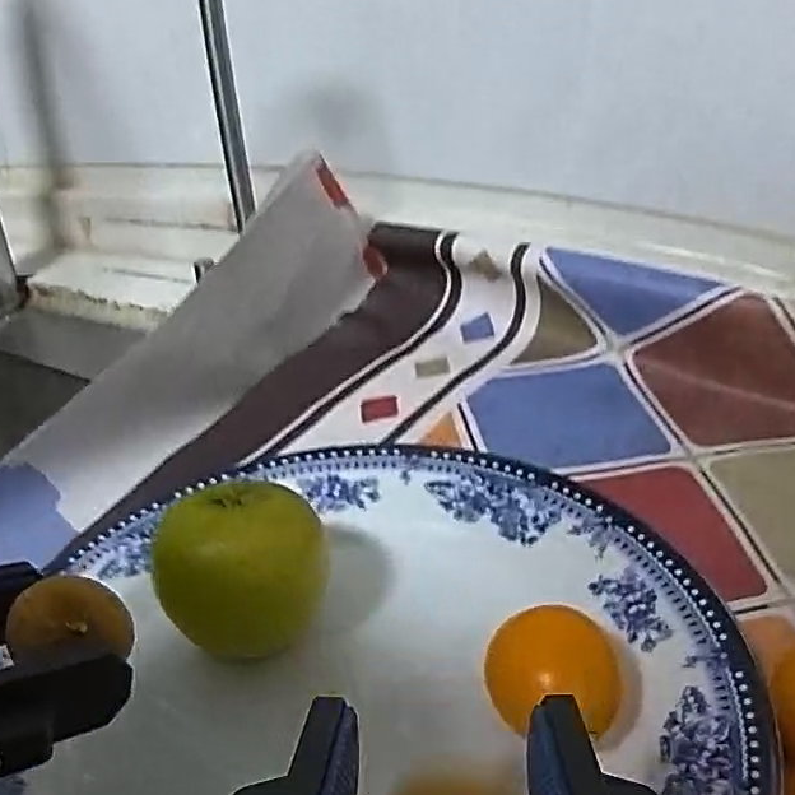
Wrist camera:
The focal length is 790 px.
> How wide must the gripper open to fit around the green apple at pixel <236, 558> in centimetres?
My estimate is 5 cm.
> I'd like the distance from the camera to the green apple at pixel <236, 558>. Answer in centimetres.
The camera is 20 cm from the green apple at pixel <236, 558>.
